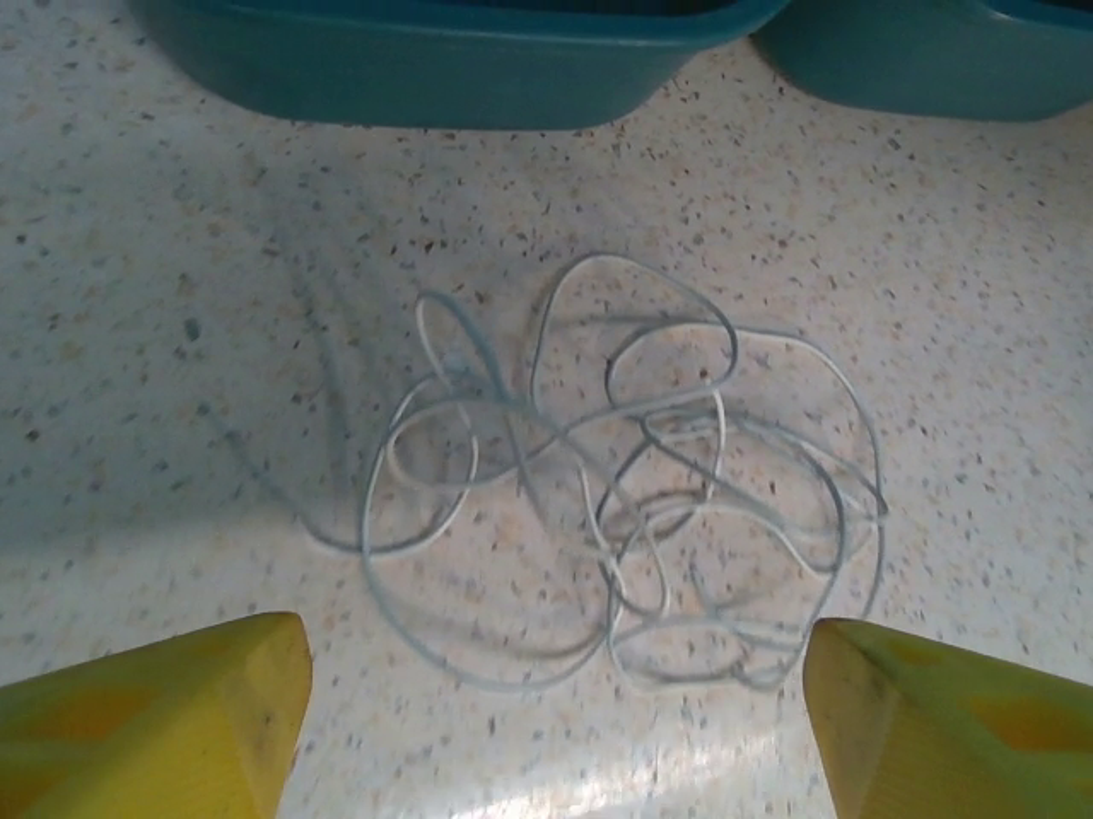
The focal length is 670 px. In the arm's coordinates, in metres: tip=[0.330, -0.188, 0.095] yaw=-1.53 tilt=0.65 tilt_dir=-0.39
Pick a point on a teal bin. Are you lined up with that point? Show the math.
Teal bin: pixel (935, 58)
Where the gripper would land if lowered straight down: (461, 575)
Gap right in the image ≈ 0.117 m
Gap up in the image ≈ 0.135 m
Image right, in the arm's axes = (cos(yaw), sin(yaw)) = (cos(-1.53), sin(-1.53)) = (0.041, -0.999)
Image up, in the arm's axes = (-sin(yaw), cos(yaw)) = (0.999, 0.041)
Move = gap right × image right + gap up × image up = 0.117 × (0.041, -0.999) + 0.135 × (0.999, 0.041) = (0.140, -0.111) m
New position = tip + move = (0.330, -0.188) + (0.140, -0.111) = (0.470, -0.299) m
Distance to move = √(0.140² + (-0.111)²) = 0.179 m
Lined up (within 0.02 m)? 0.179 ≥ 0.02, so no
